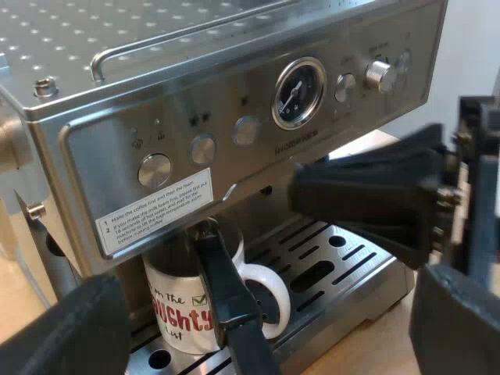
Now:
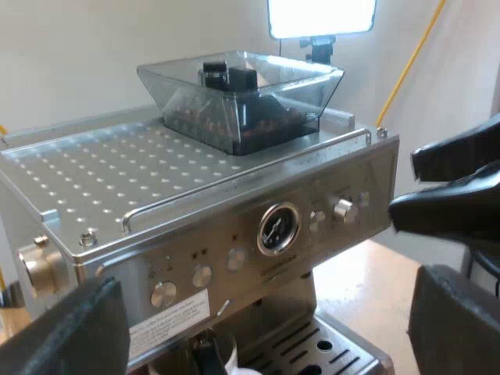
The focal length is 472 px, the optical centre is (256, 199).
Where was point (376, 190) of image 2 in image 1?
[417, 52]
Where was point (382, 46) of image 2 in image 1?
out of view
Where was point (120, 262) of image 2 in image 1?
[92, 122]
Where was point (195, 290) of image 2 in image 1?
[195, 168]
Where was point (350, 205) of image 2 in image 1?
[387, 68]
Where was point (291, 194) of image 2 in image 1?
[316, 47]
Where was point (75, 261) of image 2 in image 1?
[29, 117]
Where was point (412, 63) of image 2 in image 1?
out of view
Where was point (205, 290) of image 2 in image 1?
[207, 168]
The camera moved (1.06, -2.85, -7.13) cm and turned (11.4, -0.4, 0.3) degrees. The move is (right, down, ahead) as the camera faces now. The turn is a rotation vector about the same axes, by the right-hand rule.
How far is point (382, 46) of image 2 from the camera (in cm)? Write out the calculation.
Match in image 1: out of view, so can't triangulate
Depth by eye ≈ 121.6 cm
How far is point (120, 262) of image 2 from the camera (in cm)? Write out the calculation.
Match in image 1: (92, 122)
Lens distortion: small
Corrected for the turn = (92, 122) rotated by (-11.4, 0.4, -0.3) degrees = (98, 217)
Parallax in y = 217 - 262 = -45 px
Pixels from centre = 217 - 199 = 18 px
Depth = (focal length × move down - pixels from centre × move ahead) / parallax = (472 × (-2.85) - 18 × (-7.13)) / (-45) = (-1345.2 - (-128.34)) / (-45) = -1216.86 / (-45) = 27.0 cm
